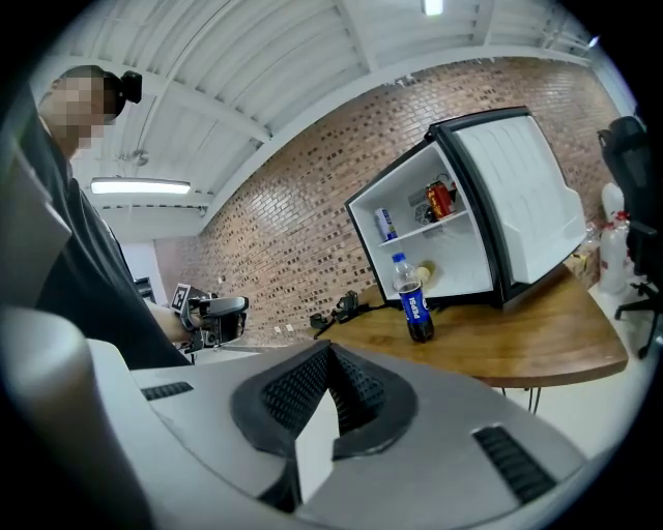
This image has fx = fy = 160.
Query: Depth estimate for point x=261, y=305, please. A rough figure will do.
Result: 2.3 m.
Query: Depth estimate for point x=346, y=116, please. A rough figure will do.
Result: 1.3 m.
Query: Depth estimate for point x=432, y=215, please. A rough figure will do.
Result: 0.5 m.
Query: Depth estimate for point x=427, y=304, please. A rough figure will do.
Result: 0.5 m.
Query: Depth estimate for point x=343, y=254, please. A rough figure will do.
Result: 1.6 m.
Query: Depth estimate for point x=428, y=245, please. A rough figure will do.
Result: 0.6 m.
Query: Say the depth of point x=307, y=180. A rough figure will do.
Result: 1.6 m.
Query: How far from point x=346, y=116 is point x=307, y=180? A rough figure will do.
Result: 0.9 m.
